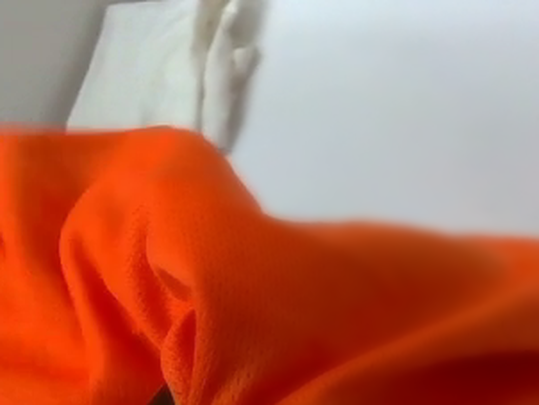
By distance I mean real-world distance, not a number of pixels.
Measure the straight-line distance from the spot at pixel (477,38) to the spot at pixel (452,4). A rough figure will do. 5 centimeters
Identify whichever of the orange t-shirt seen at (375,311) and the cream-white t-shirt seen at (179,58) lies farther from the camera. the cream-white t-shirt
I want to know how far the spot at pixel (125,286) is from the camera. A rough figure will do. 13 centimeters
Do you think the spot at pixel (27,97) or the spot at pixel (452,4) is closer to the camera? the spot at pixel (452,4)
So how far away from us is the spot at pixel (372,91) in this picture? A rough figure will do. 63 centimeters
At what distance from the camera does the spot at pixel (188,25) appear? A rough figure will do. 74 centimeters
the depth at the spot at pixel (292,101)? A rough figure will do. 68 centimeters
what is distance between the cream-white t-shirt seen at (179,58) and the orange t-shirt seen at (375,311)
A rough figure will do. 64 centimeters
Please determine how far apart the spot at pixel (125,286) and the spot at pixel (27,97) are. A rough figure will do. 74 centimeters
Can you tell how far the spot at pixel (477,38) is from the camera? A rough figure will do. 59 centimeters
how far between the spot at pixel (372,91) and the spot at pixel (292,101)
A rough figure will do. 9 centimeters
